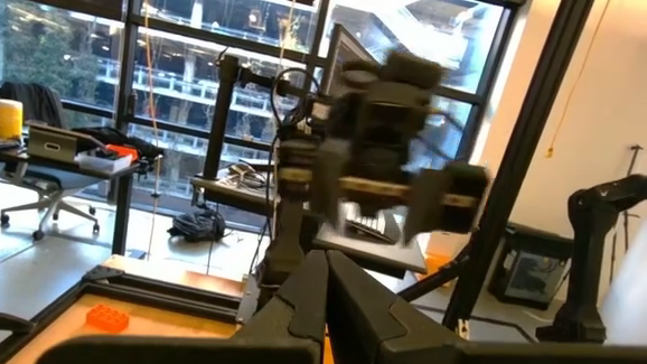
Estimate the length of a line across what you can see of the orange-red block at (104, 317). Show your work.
Physical span ≈ 7.4 cm
Opposite edges: (88, 311), (126, 325)
Span in the image = sqrt((126 - 88)^2 + (325 - 311)^2) = 40 px
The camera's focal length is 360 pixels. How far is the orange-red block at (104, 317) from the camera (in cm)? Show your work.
Depth = focal length * physical span / span in the image = 360 * 7.4 / 40 = 66.6 cm
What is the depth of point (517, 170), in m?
0.62
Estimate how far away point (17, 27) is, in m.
3.25
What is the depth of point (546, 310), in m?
3.32
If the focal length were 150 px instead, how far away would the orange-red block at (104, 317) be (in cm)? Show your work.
Depth = focal length * physical span / span in the image = 150 * 7.4 / 40 = 27.8 cm
